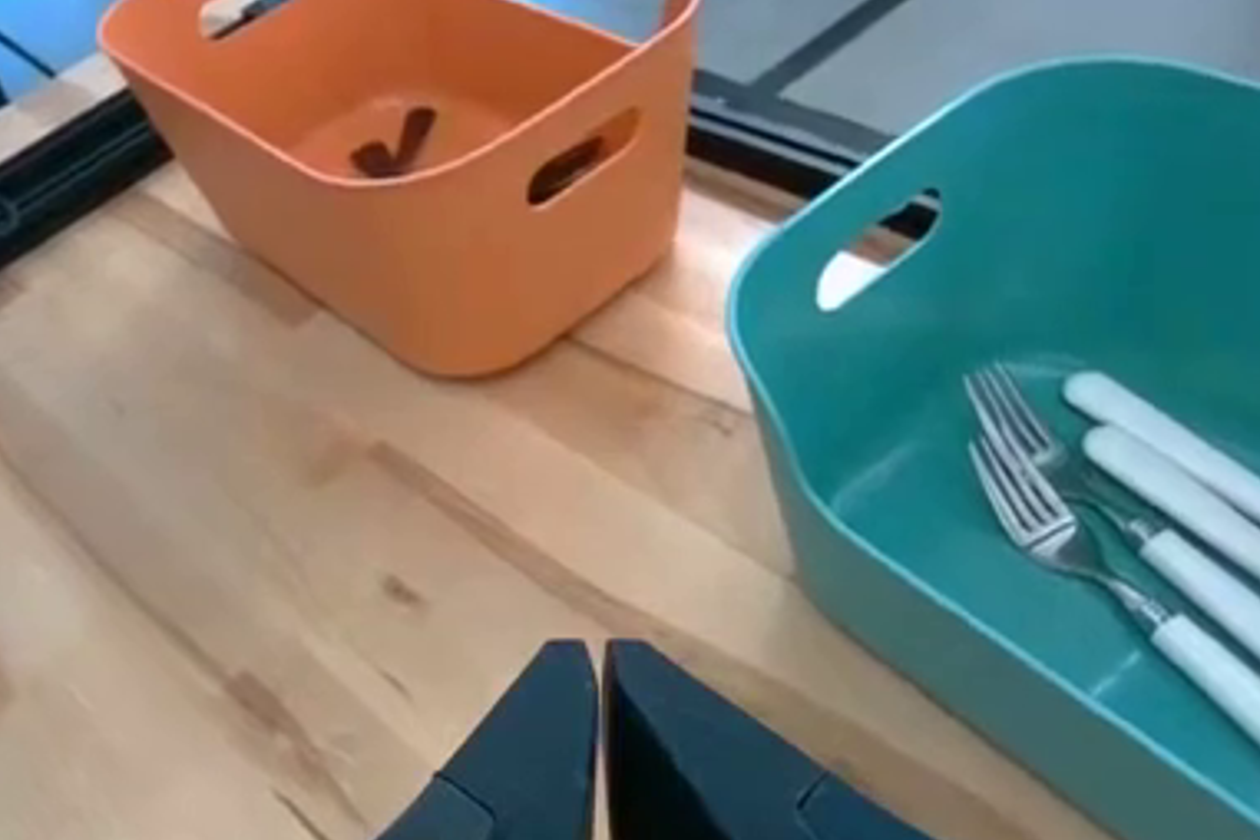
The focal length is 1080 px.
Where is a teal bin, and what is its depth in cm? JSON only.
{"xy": [1215, 239], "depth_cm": 35.0}
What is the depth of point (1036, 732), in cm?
29.6
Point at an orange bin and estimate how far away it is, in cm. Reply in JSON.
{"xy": [464, 252], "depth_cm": 41.2}
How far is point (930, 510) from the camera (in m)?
0.386
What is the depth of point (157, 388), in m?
0.523
